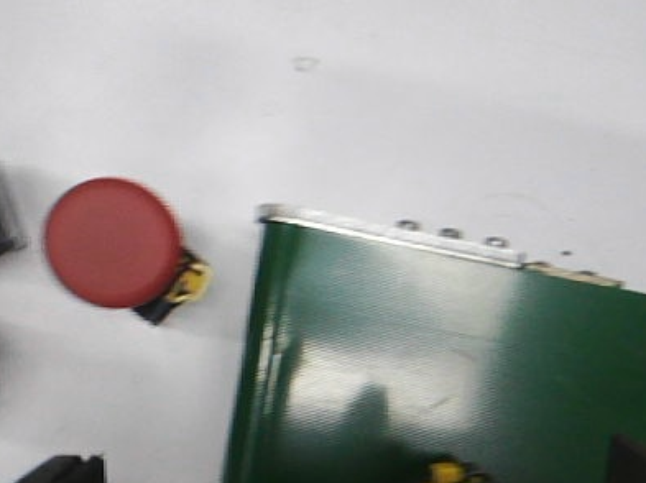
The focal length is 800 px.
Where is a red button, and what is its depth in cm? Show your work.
Pixel: (114, 240)
Edges: (45, 242), (179, 242)
Apparent size = 179 - 45 = 134 px
Physical size ~ 3.7 cm
Depth = focal length * physical size / apparent size = 800 * 3.7 / 134 = 22.1 cm
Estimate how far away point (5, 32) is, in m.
0.301
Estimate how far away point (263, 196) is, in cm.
30.9
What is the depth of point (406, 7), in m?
0.320
